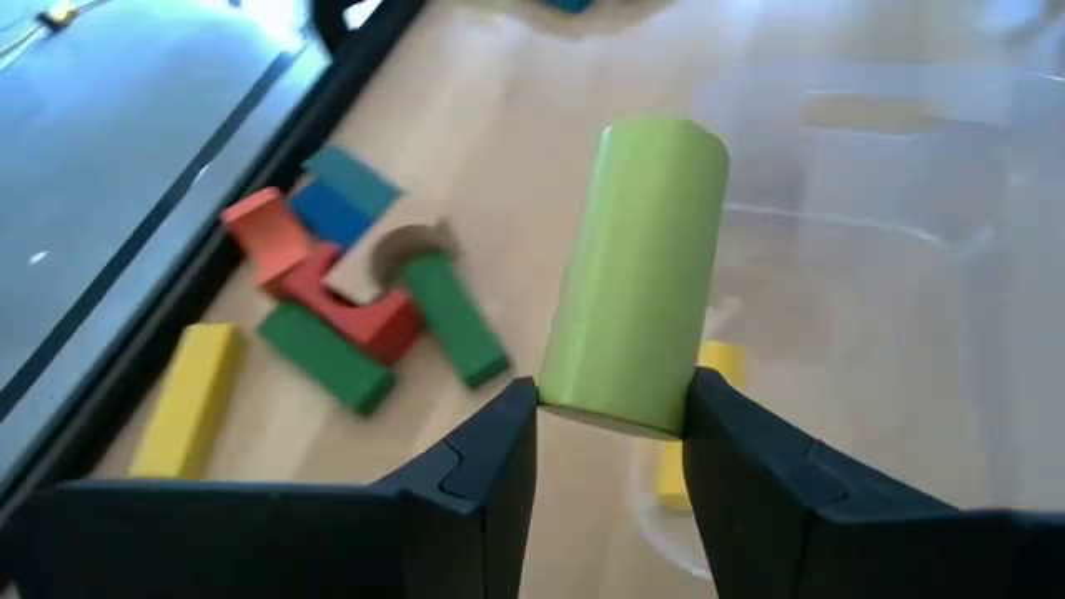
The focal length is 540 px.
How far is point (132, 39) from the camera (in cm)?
215.7
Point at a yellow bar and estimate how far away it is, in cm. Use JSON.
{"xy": [172, 456], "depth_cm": 24.0}
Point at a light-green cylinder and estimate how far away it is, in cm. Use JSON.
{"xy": [629, 313], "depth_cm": 9.7}
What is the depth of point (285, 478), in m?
0.244
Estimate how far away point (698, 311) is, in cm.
10.2
